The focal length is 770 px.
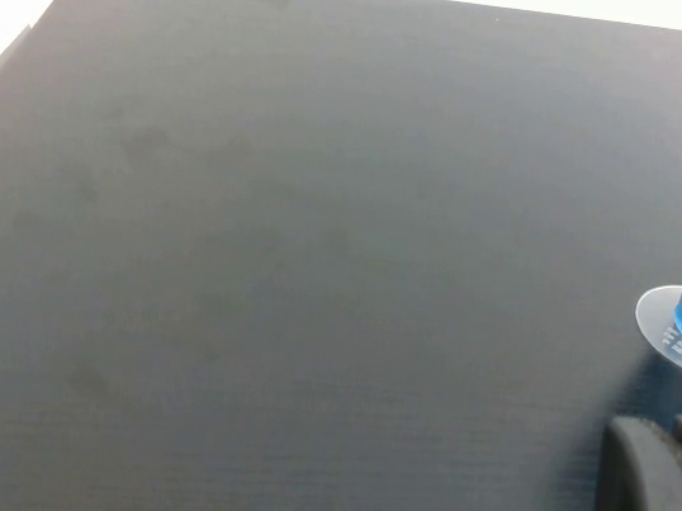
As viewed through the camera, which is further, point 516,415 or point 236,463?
point 516,415

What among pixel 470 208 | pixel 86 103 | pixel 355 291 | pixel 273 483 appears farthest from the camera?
pixel 86 103

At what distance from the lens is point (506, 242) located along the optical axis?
348 mm

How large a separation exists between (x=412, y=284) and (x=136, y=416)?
0.122 m

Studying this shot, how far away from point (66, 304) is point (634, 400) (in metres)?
0.211

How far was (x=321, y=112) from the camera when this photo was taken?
1.389 ft

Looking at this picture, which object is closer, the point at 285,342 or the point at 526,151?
the point at 285,342

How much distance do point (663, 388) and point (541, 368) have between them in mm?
46

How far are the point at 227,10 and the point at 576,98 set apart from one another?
0.232 meters

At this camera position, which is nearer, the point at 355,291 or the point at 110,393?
the point at 110,393

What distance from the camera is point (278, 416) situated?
0.837 ft

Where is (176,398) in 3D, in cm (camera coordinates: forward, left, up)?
(25.8, 5.4, -4.8)

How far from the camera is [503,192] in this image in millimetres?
381

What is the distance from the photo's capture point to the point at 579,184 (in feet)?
1.300

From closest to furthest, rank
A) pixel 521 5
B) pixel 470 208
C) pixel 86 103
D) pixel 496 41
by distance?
pixel 470 208, pixel 86 103, pixel 496 41, pixel 521 5

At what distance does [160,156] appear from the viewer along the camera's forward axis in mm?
371

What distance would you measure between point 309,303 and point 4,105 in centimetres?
20.4

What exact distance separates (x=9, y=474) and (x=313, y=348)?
10.6 centimetres

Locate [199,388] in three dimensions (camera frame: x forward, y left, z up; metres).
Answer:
(0.262, 0.048, -0.045)

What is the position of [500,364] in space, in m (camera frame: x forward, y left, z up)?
(0.285, -0.059, -0.041)

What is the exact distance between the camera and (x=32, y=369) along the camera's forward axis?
262mm

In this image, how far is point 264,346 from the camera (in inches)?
11.00

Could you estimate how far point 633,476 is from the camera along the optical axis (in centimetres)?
9.5
